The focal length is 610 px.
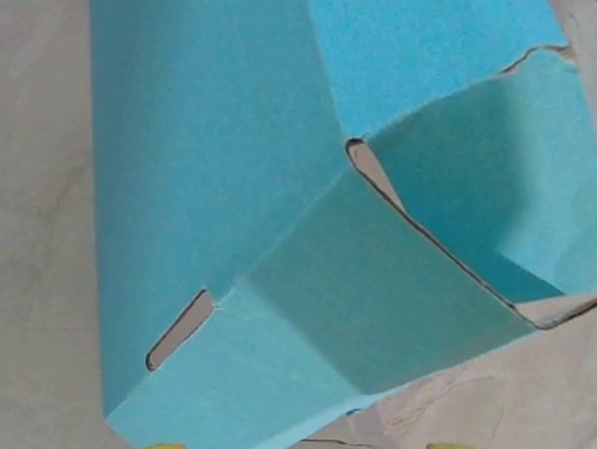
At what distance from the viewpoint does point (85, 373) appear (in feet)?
0.950

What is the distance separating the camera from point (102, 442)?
278 millimetres

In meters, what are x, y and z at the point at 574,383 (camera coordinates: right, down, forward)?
(0.167, 0.096, 0.362)

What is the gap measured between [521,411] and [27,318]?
27.3cm

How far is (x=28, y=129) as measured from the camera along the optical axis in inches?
13.44

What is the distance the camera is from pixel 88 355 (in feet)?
0.964

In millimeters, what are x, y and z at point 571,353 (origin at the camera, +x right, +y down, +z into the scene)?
(169, 80, 371)

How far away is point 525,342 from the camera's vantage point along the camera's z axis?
36.5 centimetres

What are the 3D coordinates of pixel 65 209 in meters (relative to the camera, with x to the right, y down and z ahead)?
(-0.125, -0.008, 0.326)

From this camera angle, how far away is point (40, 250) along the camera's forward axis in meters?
0.312

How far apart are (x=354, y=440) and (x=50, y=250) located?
18.6cm

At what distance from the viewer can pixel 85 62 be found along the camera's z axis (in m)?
0.373

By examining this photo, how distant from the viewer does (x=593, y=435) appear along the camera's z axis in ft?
1.144

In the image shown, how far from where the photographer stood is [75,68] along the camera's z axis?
0.369 metres
